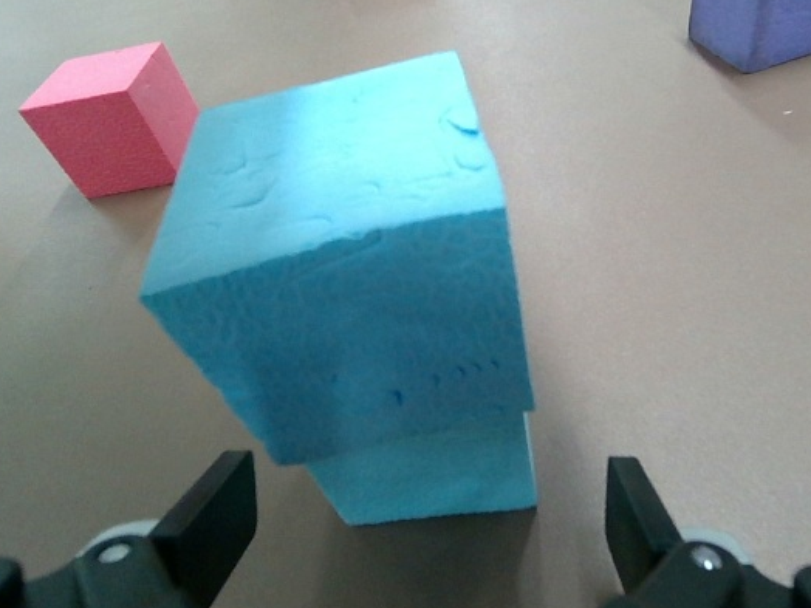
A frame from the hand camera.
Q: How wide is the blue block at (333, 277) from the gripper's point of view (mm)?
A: It measures about 61 millimetres.
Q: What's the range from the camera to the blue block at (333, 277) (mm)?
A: Approximately 104 millimetres.
